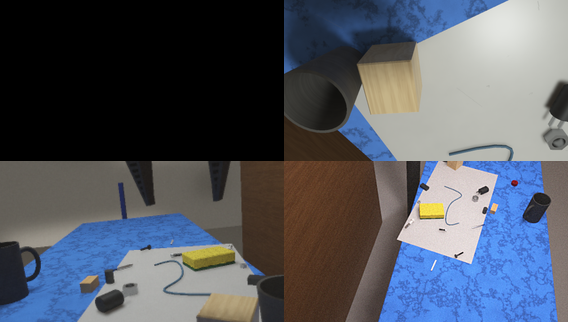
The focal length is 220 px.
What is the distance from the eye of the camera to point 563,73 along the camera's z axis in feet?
0.850

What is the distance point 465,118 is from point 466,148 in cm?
5.4

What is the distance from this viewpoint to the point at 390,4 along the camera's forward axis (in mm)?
235

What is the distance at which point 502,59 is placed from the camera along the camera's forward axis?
0.838 feet

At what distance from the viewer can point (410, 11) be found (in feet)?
0.777

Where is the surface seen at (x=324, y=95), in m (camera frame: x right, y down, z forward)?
(-0.111, 0.016, 0.240)

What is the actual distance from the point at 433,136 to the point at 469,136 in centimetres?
5.0

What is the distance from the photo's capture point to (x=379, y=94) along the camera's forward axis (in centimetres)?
21.7

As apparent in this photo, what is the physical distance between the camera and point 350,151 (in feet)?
2.579

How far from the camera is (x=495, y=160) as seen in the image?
328 mm

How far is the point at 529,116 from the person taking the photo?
0.289m

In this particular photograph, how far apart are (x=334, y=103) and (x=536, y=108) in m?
0.246

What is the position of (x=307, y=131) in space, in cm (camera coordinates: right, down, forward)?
(-37.0, 16.0, 68.2)

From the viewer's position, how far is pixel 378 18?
0.242 metres

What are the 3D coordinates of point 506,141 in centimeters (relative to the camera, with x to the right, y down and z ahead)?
(11.5, 8.8, 31.1)
